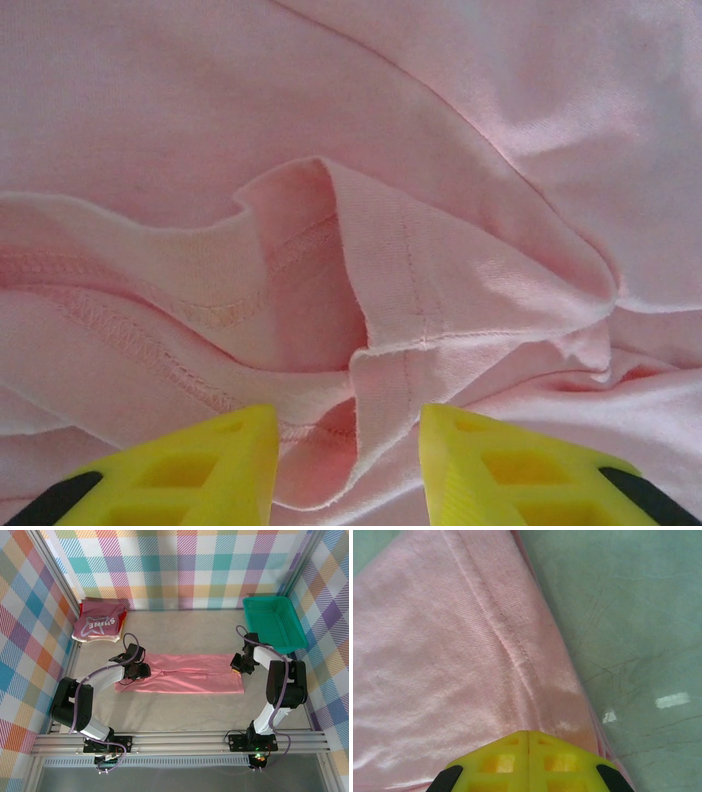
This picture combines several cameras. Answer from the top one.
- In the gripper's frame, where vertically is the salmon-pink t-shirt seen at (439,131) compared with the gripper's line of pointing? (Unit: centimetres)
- up by 5.4 centimetres
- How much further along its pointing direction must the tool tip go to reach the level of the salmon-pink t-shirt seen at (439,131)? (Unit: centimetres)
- approx. 5.1 centimetres
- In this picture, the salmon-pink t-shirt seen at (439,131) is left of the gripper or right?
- right
